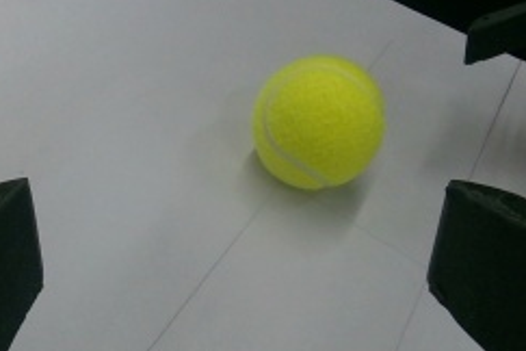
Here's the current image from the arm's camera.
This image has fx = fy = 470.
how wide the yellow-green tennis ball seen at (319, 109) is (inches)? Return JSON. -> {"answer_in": 2.4}
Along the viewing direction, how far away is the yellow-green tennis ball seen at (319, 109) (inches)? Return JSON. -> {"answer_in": 8.4}
